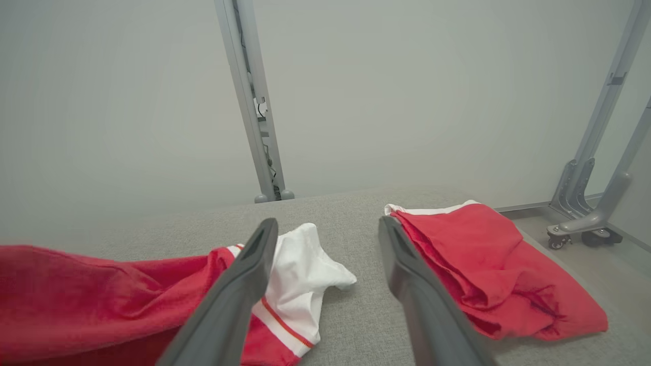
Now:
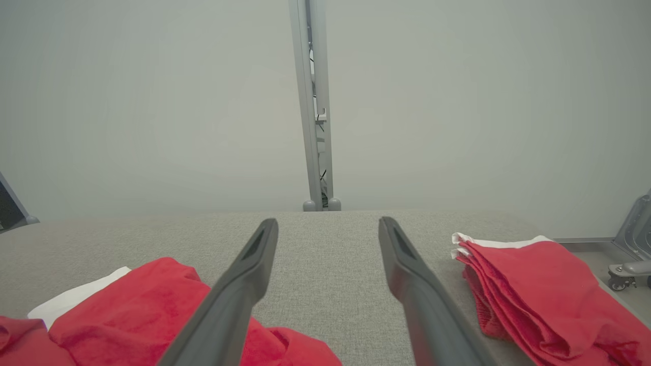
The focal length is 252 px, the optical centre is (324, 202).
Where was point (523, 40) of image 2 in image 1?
[449, 20]
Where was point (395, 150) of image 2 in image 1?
[341, 137]
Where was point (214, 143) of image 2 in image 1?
[149, 143]
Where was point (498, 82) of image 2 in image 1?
[430, 62]
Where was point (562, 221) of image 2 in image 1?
[503, 191]
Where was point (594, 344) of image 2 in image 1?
[514, 293]
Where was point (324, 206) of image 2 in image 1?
[277, 198]
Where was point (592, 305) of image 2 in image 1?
[515, 257]
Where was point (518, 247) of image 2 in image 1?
[447, 212]
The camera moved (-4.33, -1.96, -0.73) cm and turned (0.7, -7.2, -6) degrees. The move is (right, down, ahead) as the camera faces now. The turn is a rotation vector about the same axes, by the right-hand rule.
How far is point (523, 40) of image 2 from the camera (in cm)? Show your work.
In image 1: (449, 20)
Lens distortion: too large to triangulate
Depth ≈ 54.9 cm
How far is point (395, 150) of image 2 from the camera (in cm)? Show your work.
In image 1: (341, 137)
Lens distortion: small
With the camera's turn undone = (341, 137) rotated by (-0.7, 7.2, 6) degrees = (380, 143)
Shift in x = 380 - 395 = -15 px
Pixels from centre = 380 - 324 = 56 px
Depth = (focal length × move right - pixels from centre × move ahead) / shift = (252 × (-4.33) - 56 × (-0.73)) / (-15) = (-1091.16 - (-40.88)) / (-15) = -1050.28 / (-15) = 70.0 cm
